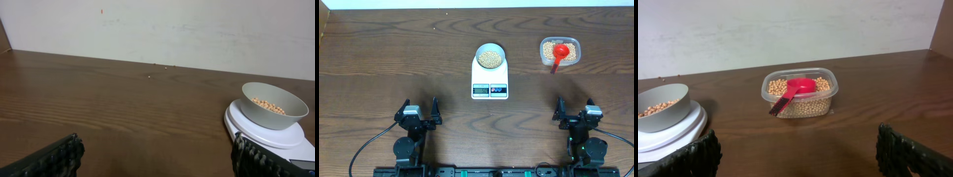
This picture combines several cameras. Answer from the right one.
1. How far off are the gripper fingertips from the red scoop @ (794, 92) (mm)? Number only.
210
